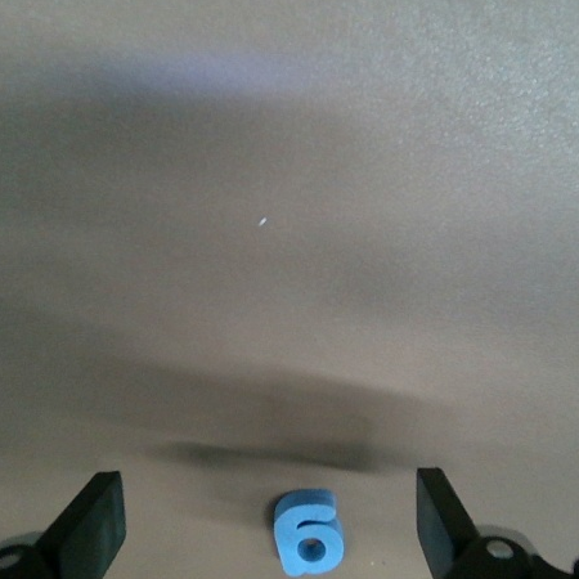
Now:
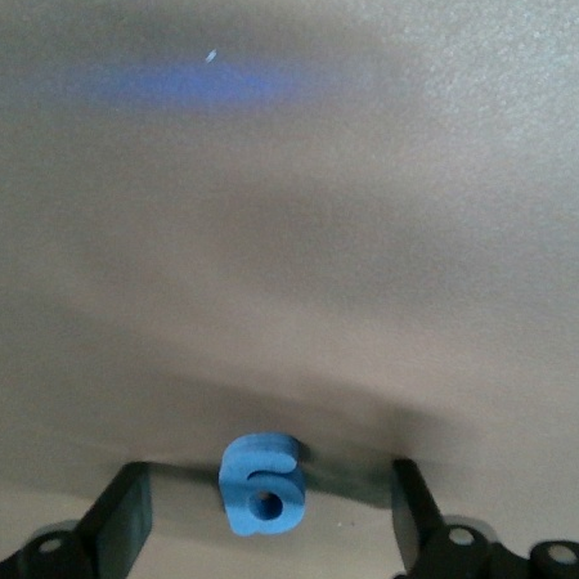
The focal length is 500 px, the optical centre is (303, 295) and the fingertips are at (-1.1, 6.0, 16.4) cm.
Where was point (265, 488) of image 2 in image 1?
[311, 535]
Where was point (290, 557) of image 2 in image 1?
out of view
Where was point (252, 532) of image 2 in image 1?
[301, 573]
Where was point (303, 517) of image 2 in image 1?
[342, 557]
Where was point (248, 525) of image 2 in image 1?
[298, 567]
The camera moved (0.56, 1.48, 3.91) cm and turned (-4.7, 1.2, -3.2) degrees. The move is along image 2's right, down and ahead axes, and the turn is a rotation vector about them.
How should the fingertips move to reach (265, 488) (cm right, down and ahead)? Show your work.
Match in image 1: (311, 535)
Lens distortion: small
With the camera's turn undone = (311, 535) rotated by (4.7, -1.2, 3.2) degrees = (289, 486)
Parallax in x = 289 - 265 = 24 px
Pixels from centre = 289 - 303 = -14 px
Depth = (focal length * move right - pixels from centre * move ahead) / parallax = (500 * 0.56 - (-14) * 3.91) / 24 = (280 - (-54.74)) / 24 = 334.74 / 24 = 13.9 cm
Right of the camera = (x - centre x) * depth / focal length = (265 - 303) * 13.9 / 500 = -1.1 cm
Down from the camera = (y - centre y) * depth / focal length = (488 - 295) * 13.9 / 500 = 5.4 cm
From the fingertips = (right, down, depth) - fingertips = (-1.1, 5.4, 13.9) - (-1.1, 6.0, 16.4) = (0.0, -0.6, -2.5) cm
Would closing now pinch that exact spot? yes
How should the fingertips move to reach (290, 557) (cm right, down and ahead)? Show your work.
Match in image 1: out of view, so can't triangulate
Depth by eye: about 16.3 cm
Right of the camera = (x - centre x) * depth / focal length = (290 - 303) * 16.3 / 500 = -0.4 cm
Down from the camera = (y - centre y) * depth / focal length = (557 - 295) * 16.3 / 500 = 8.5 cm
From the fingertips = (right, down, depth) - fingertips = (-0.4, 8.5, 16.3) - (-1.1, 6.0, 16.4) = (0.7, 2.5, -0.1) cm
Would closing now pinch that exact spot? no
